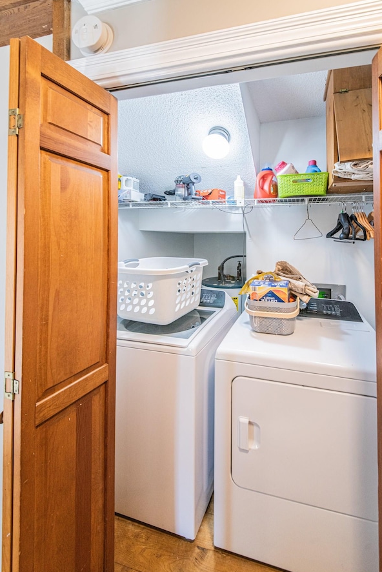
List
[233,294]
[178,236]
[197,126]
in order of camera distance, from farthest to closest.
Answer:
[178,236] > [233,294] > [197,126]

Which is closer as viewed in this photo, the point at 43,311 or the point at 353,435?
the point at 43,311

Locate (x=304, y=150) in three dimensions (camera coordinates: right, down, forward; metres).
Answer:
(0.84, -1.01, 2.26)

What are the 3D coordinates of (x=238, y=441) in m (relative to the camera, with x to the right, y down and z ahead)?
(0.21, 0.69, 1.38)

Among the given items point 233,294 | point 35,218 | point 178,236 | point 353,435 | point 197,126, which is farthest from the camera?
point 178,236

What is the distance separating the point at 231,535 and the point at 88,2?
2.31 m

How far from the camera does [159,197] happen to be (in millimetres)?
2344

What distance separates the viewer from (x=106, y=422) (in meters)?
1.23

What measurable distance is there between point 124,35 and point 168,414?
1.60 metres

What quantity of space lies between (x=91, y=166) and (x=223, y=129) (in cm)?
125

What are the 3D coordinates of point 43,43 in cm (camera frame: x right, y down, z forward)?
(-63, -104, 129)

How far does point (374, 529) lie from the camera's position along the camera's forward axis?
1.22 metres

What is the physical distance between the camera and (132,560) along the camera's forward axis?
1.46 metres

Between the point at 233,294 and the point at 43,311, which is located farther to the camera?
the point at 233,294

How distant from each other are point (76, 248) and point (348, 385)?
114 cm

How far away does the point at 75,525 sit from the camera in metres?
1.07

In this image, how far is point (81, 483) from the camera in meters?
1.10

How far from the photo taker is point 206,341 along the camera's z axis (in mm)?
1600

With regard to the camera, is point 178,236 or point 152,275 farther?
point 178,236

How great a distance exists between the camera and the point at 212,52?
39.7 inches

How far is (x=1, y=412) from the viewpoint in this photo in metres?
1.10

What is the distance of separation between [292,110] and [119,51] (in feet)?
4.72

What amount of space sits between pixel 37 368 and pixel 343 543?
1382 millimetres
